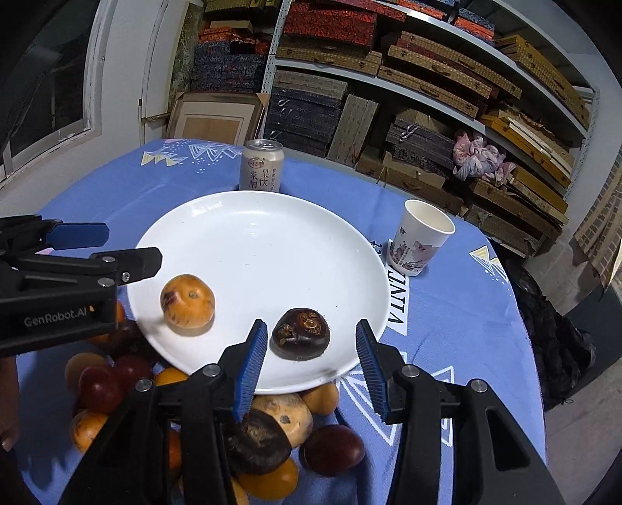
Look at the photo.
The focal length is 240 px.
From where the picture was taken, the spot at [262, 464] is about 8.4 cm away.
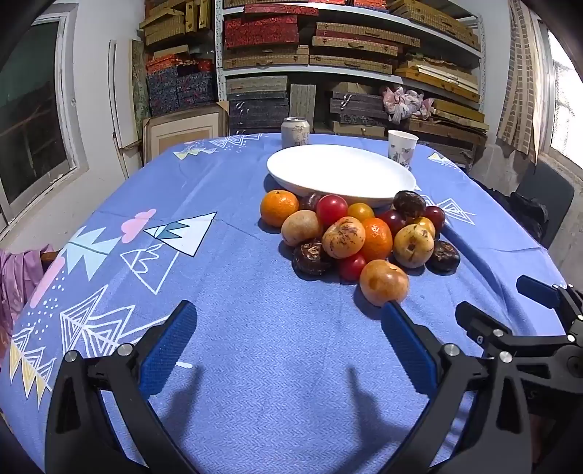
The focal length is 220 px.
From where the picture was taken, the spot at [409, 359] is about 7.4 cm away.
